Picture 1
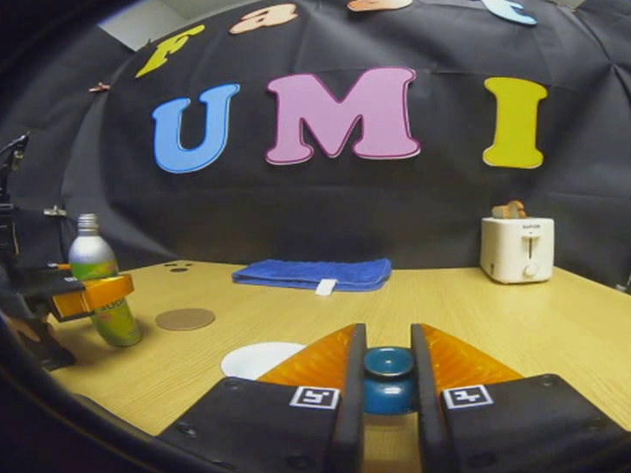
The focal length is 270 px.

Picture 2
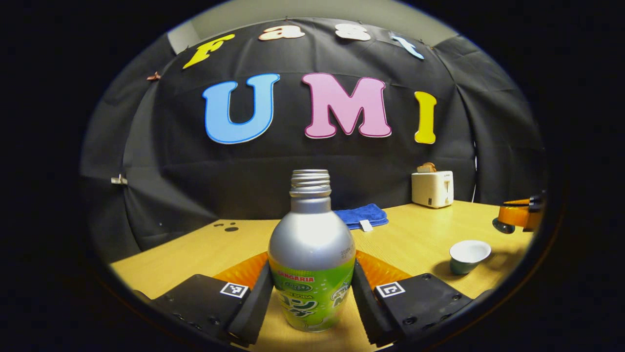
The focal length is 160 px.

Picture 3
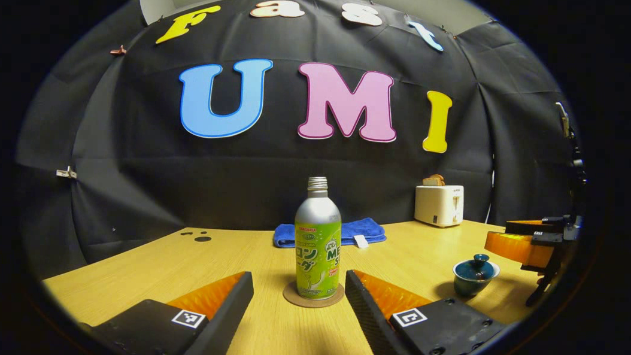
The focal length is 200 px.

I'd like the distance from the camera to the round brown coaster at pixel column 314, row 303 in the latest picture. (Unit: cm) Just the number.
22.0
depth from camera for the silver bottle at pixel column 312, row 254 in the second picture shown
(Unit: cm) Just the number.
8.4
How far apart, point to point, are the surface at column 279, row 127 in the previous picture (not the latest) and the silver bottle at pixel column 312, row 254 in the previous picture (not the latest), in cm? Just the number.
51.5
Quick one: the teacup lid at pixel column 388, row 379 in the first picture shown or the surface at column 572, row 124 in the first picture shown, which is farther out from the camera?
surface at column 572, row 124 in the first picture shown
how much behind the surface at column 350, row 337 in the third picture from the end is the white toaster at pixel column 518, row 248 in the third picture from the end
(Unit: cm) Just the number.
24.4
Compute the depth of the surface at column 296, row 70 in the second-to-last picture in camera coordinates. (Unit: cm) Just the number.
47.8
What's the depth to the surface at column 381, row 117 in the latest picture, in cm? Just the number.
68.8
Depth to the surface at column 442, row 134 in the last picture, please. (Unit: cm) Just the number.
76.1
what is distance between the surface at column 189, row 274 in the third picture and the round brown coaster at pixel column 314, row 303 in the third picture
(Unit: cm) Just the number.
25.2
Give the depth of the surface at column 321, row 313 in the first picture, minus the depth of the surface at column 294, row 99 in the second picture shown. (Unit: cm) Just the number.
-10.8
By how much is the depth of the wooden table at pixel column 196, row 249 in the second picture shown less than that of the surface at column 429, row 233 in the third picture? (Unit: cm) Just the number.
22.3
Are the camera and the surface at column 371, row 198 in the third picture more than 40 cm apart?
yes
